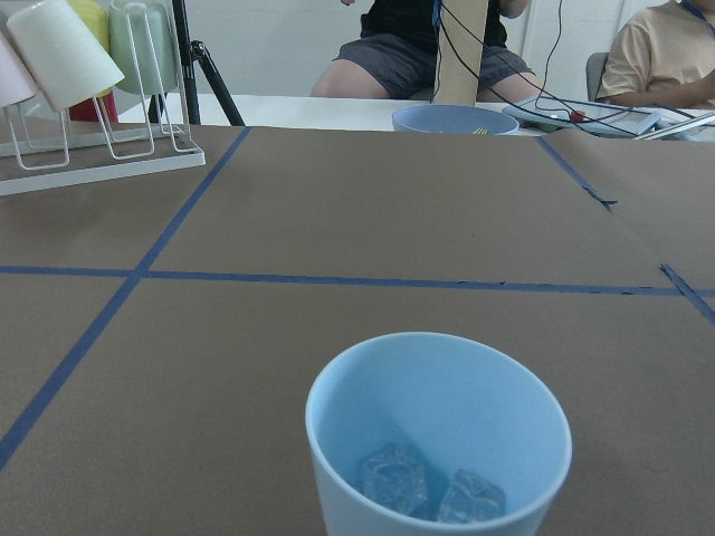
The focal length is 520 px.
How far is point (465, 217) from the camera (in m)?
0.48
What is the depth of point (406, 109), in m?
0.86
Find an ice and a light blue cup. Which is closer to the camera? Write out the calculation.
Ice: at (393, 477), depth: about 19.4 cm
Light blue cup: at (422, 117), depth: about 86.1 cm
Depths: 19.4 < 86.1
Closer: ice
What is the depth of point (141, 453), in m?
0.24
